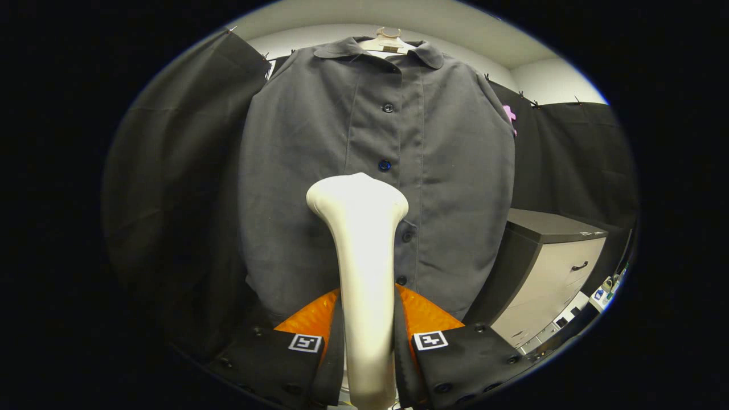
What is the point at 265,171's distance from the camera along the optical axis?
20.7 centimetres

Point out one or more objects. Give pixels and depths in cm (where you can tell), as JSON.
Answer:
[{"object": "pale hanger", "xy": [388, 43]}, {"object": "dark blue button", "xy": [385, 165], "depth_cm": 23.7}, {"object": "dark grey buttoned shirt", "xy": [319, 171], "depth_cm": 23.2}, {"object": "beige cabinet", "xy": [549, 273]}, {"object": "cream garment steamer", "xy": [364, 256], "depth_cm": 12.0}]

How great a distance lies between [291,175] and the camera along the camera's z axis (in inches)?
8.71

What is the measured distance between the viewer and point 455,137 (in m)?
0.24

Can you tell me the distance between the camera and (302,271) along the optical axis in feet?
0.74

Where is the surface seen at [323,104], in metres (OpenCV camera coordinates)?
(-0.067, -0.171, 0.220)

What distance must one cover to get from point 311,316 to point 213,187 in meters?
0.67

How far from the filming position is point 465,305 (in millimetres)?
261

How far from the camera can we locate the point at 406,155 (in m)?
0.24

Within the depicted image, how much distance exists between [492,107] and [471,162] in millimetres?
165

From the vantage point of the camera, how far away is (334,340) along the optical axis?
0.216 feet

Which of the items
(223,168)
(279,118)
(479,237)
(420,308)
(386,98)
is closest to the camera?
(420,308)

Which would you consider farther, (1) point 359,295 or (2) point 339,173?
(2) point 339,173

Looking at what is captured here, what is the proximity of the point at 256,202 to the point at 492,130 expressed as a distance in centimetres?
39.8

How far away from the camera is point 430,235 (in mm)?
252

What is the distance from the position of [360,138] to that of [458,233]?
212 millimetres

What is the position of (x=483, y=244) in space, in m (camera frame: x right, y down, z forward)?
(0.184, 0.069, 0.249)

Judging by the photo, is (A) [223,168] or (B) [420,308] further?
(A) [223,168]
